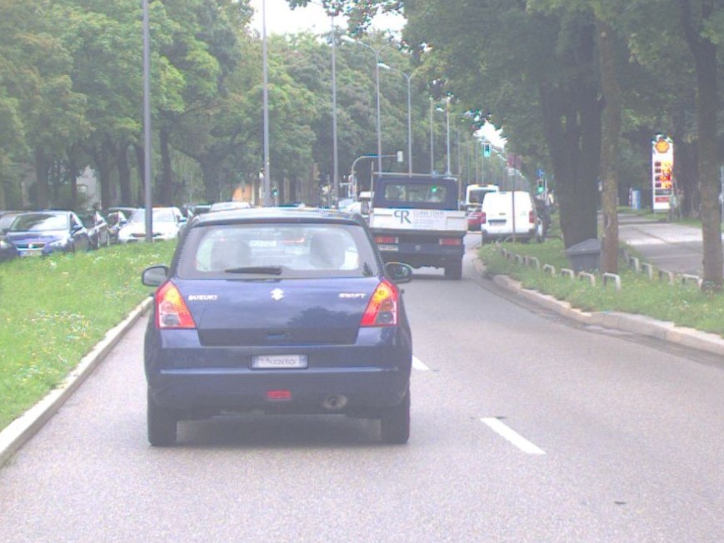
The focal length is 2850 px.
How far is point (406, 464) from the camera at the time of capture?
55.9 feet

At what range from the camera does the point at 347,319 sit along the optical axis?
56.0 ft

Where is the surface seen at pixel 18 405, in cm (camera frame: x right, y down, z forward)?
(-240, 93, 2004)

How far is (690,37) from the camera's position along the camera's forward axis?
36222mm

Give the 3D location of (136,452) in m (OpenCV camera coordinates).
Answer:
(-1.37, 1.09, 17.38)

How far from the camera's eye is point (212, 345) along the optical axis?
17048 mm

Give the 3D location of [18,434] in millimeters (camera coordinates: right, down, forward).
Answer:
(-2193, 1031, 18292)

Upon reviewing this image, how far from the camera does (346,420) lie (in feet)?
57.8

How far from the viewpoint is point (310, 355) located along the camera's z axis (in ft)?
55.6

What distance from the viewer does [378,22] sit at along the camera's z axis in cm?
6042

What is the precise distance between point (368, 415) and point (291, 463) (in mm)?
571

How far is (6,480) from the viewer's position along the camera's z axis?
1532cm

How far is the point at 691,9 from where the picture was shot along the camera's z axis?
35400 millimetres
